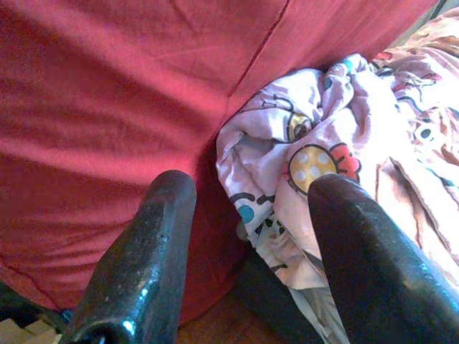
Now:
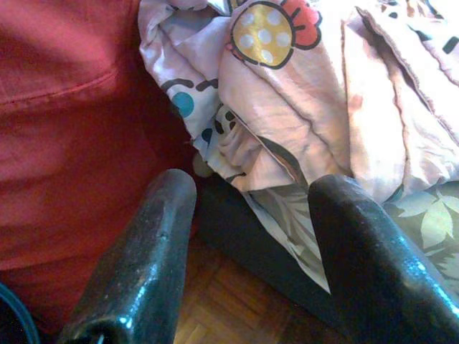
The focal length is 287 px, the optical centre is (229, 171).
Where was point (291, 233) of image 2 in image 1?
[321, 317]
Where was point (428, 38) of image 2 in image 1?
[450, 184]
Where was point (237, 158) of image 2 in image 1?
[282, 255]
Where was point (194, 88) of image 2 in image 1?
[255, 202]
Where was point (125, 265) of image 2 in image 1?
on the gripper
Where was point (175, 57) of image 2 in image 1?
[242, 172]
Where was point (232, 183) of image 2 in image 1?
[275, 272]
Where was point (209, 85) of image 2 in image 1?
[266, 200]
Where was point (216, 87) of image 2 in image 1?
[272, 201]
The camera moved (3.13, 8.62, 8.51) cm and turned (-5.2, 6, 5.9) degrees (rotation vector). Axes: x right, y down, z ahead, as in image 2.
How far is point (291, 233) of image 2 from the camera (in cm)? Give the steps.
In image 1: (321, 317)
Lens distortion: small
Without the rotation = (321, 317) rotated by (5.2, -6, -5.9) degrees = (298, 274)
Parallax in y = 274 - 233 = 41 px
Pixels from centre = 274 - 171 = 103 px
Depth = (focal length * move down - pixels from centre * move ahead) / parallax = (287 * 8.62 - 103 * 8.51) / 41 = (2473.94 - 876.53) / 41 = 1597.41 / 41 = 39.0 cm
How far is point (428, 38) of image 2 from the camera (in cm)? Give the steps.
In image 1: (450, 184)
Lens distortion: small
Without the rotation = (450, 184) rotated by (5.2, -6, -5.9) degrees = (405, 138)
Parallax in y = 138 - 38 = 100 px
Pixels from centre = 138 - 171 = -33 px
Depth = (focal length * move down - pixels from centre * move ahead) / parallax = (287 * 8.62 - (-33) * 8.51) / 100 = (2473.94 - (-280.83)) / 100 = 2754.77 / 100 = 27.5 cm
